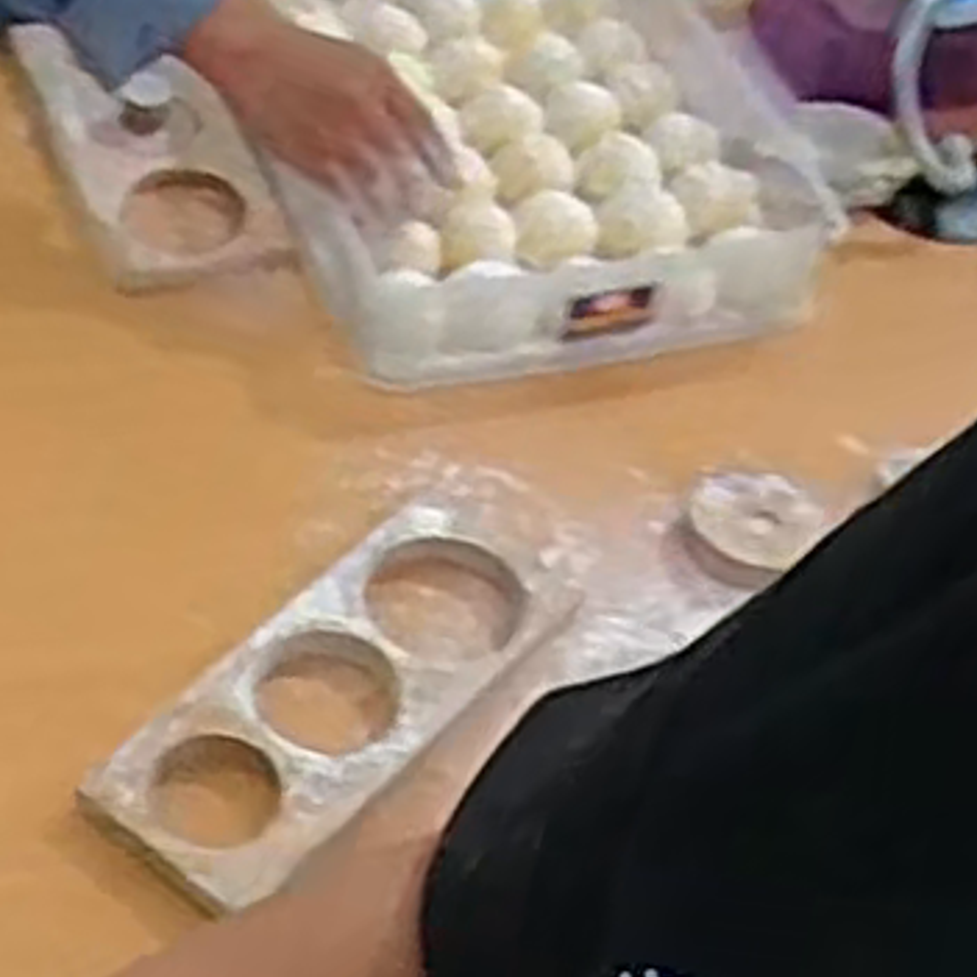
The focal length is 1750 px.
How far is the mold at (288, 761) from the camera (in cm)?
80.8
